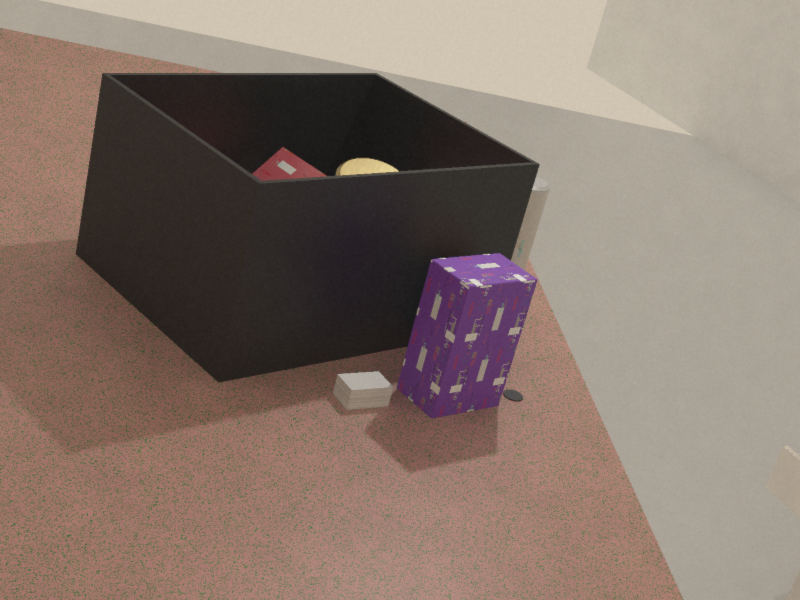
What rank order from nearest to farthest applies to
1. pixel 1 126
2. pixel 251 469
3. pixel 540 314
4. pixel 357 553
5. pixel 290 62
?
pixel 357 553 → pixel 251 469 → pixel 540 314 → pixel 1 126 → pixel 290 62

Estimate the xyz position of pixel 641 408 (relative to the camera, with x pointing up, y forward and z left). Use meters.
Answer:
(-0.297, 3.595, -0.661)

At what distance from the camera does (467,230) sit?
4.863 feet

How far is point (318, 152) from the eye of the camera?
168.8 centimetres

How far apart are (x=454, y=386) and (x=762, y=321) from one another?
3.240 m

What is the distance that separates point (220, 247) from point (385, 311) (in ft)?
0.756

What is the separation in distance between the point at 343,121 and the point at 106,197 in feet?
1.197

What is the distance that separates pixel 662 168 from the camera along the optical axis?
5757 millimetres

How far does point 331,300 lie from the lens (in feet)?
4.553

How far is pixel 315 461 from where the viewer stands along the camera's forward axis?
1.245 metres

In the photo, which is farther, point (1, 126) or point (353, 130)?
point (1, 126)

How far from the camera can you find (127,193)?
142.1 centimetres

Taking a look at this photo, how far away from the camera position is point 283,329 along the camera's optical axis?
1.360m

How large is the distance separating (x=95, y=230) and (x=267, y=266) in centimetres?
28.1

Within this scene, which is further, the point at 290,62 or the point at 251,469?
the point at 290,62

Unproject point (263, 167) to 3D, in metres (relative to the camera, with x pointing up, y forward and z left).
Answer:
(0.159, 1.577, 0.164)

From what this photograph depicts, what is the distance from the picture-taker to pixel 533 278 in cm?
136.6

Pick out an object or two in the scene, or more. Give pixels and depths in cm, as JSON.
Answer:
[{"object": "box", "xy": [465, 333], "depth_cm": 133.8}]
